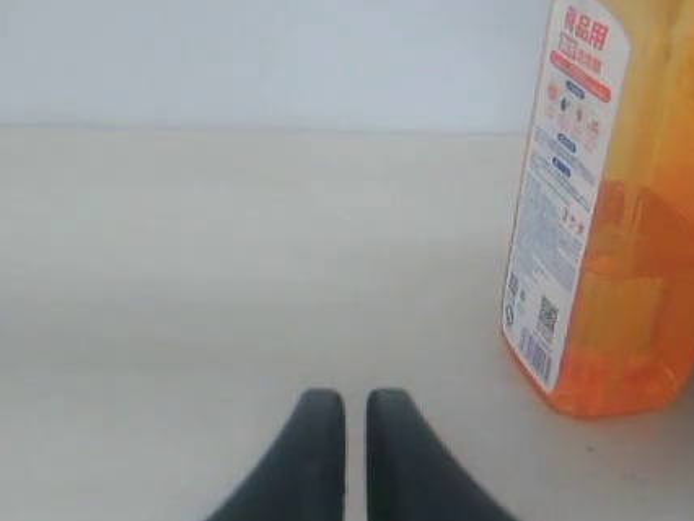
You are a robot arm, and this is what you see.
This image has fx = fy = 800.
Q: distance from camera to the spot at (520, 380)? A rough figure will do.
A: 16in
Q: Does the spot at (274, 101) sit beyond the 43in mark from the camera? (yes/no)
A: no
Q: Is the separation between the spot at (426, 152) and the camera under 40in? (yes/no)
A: yes
